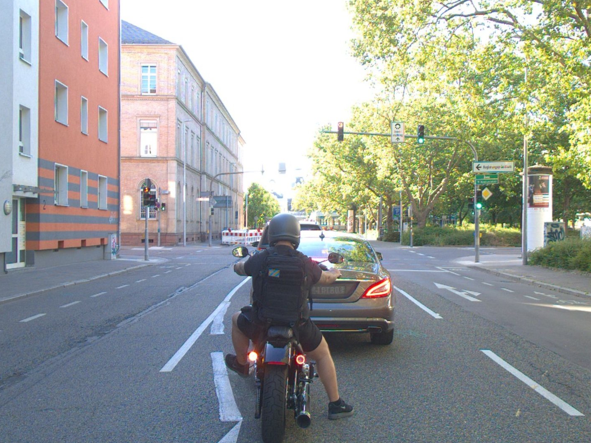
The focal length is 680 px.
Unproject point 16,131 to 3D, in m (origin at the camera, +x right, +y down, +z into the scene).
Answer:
(-8.27, -2.55, 20.39)

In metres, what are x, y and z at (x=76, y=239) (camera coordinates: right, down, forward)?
(-8.17, 0.66, 25.52)

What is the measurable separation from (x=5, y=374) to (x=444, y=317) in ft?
23.1

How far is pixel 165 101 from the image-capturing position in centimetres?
4847

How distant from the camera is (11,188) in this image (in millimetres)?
19855

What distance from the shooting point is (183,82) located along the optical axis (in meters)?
51.3

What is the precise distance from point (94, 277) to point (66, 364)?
1311cm

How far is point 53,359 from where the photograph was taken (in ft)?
26.5

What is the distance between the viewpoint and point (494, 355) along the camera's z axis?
8.24m

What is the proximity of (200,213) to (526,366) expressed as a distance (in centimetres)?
5391

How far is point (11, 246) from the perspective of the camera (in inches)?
783

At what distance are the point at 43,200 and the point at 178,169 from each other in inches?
1084

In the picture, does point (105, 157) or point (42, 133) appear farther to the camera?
point (105, 157)

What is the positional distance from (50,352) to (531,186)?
90.4 feet

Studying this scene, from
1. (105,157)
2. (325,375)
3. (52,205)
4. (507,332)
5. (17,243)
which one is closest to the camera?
(325,375)

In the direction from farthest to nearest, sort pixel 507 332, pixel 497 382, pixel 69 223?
pixel 69 223 > pixel 507 332 > pixel 497 382

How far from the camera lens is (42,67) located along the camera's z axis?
875 inches

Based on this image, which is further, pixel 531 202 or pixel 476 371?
pixel 531 202

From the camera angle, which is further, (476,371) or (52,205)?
(52,205)

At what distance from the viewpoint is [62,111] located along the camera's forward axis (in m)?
24.7

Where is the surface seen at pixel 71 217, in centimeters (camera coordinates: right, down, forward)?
(-816, -12, 2500)

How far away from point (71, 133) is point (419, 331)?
1869 cm

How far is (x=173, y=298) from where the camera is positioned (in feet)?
48.4
